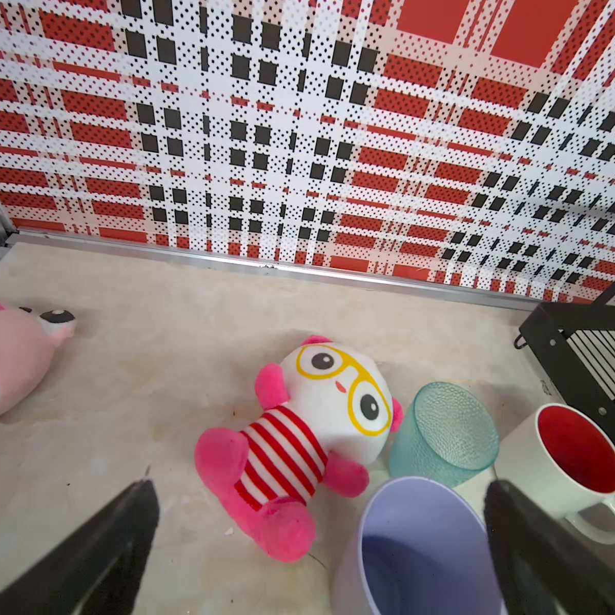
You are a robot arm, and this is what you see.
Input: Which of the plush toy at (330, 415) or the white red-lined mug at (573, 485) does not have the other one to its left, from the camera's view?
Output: The plush toy.
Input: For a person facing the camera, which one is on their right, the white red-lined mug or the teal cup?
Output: The teal cup.
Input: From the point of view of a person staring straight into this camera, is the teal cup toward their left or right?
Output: Left.
